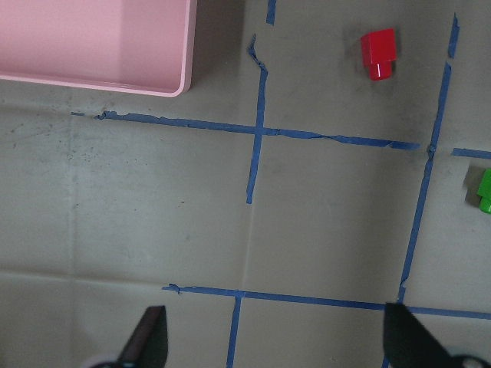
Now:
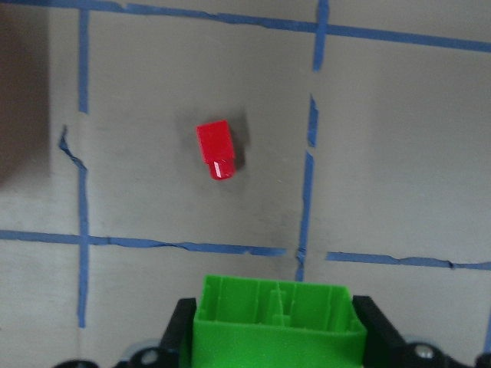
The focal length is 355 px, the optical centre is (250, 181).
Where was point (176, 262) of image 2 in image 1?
[329, 152]
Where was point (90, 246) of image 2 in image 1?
[263, 136]
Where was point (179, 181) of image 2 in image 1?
[339, 83]
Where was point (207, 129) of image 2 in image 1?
[376, 36]
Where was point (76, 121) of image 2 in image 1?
[264, 31]
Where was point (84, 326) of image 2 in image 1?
[250, 202]
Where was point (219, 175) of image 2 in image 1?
[379, 76]
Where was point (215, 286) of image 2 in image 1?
moved
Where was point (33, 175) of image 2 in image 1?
[224, 75]
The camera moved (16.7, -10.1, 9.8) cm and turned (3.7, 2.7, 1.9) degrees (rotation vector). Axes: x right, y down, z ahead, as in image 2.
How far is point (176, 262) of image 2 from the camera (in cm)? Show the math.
In image 1: (329, 152)
Lens distortion: small
With the camera's turn undone = (329, 152) rotated by (-3.7, -2.7, -1.9) degrees = (311, 173)
Parallax in x = 311 - 176 = 135 px
Pixels from centre = 311 - 250 = 61 px
Depth = (focal length × move right - pixels from centre × move ahead) / parallax = (355 × 16.7 - 61 × 9.8) / 135 = (5928.5 - 597.8) / 135 = 5330.7 / 135 = 39.5 cm
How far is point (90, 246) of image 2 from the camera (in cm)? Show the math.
In image 1: (263, 136)
Lens distortion: small
With the camera's turn undone = (263, 136) rotated by (-3.7, -2.7, -1.9) degrees = (245, 159)
Parallax in x = 245 - 90 = 155 px
Pixels from centre = 245 - 250 = -5 px
Depth = (focal length × move right - pixels from centre × move ahead) / parallax = (355 × 16.7 - (-5) × 9.8) / 155 = (5928.5 - (-49)) / 155 = 5977.5 / 155 = 38.6 cm
